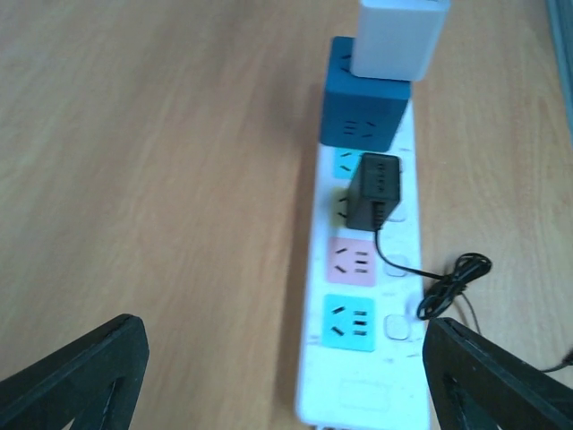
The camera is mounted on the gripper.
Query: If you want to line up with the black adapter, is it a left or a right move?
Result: Right.
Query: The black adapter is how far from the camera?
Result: About 213 mm.
